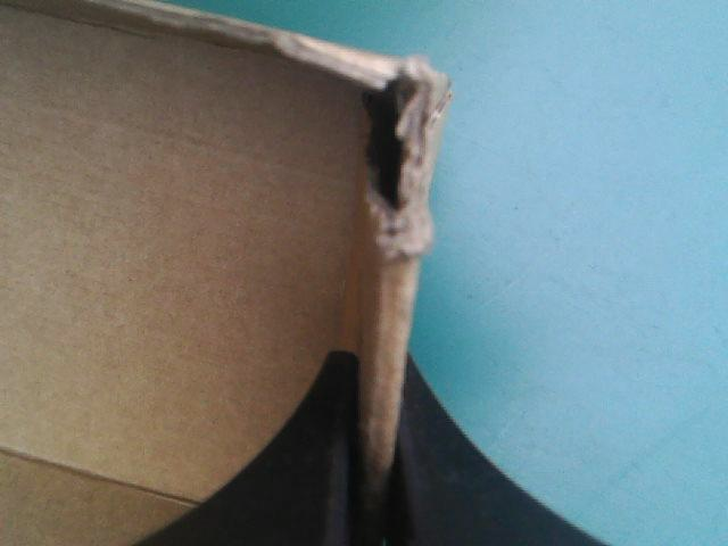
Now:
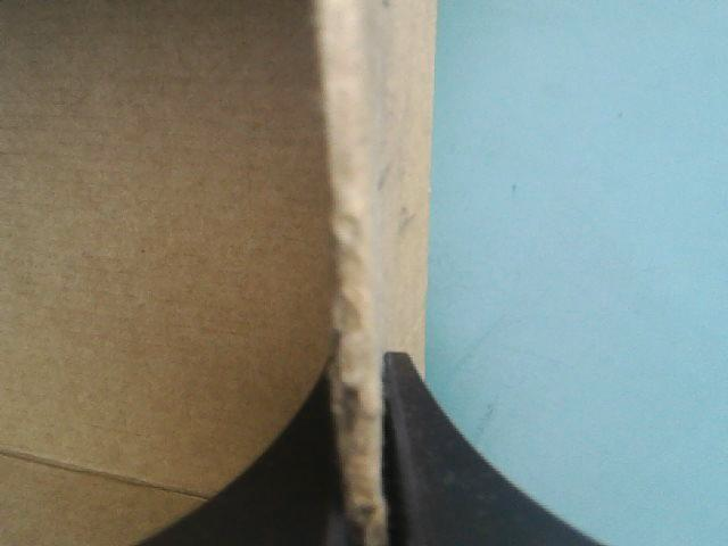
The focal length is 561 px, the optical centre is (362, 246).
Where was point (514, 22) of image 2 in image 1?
out of view
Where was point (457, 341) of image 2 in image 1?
[608, 416]
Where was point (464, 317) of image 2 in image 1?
[628, 379]
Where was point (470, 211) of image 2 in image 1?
[674, 191]
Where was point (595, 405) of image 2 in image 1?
out of view
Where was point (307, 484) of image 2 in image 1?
on the gripper
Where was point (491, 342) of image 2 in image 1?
[667, 427]
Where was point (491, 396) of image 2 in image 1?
[649, 512]
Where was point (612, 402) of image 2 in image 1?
out of view
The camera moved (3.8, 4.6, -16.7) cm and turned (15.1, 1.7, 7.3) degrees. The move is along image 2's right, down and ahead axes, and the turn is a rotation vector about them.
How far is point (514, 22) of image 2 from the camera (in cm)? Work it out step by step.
Match in image 1: out of view, so can't triangulate
Depth: about 41.6 cm
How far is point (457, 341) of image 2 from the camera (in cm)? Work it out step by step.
Match in image 1: (608, 416)
Lens distortion: small
Corrected for the turn = (608, 416) rotated by (-15.1, -1.7, -7.3) degrees = (647, 554)
Disparity in y = 554 - 341 = 213 px
Pixels from centre = 554 - 246 = 308 px
Depth = (focal length * move down - pixels from centre * move ahead) / disparity = (561 * 4.6 - 308 * (-16.7)) / 213 = (2580.6 - (-5143.6)) / 213 = 7724.2 / 213 = 36.3 cm
